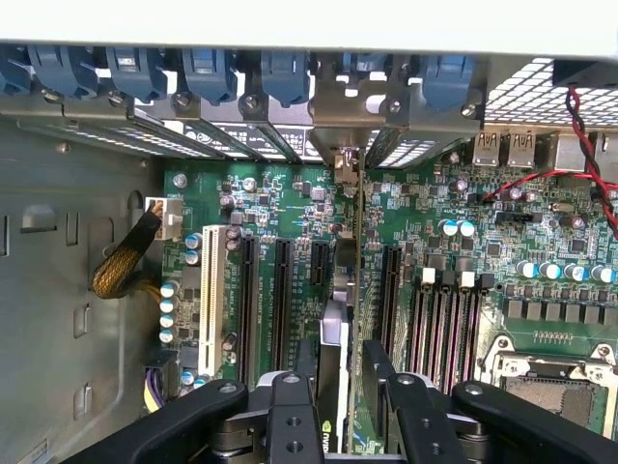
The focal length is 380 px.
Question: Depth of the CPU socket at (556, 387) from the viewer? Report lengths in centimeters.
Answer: 21.5 cm

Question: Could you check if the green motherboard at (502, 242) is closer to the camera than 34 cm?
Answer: yes

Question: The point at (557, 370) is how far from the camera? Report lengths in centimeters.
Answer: 21.4 cm

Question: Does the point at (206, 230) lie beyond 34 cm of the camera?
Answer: no

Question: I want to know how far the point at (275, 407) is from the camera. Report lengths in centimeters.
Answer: 9.0 cm

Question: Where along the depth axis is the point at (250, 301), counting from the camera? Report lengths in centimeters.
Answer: 22.0 cm

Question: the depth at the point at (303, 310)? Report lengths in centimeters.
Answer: 22.4 cm

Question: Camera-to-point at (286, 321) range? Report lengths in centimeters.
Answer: 22.2 cm

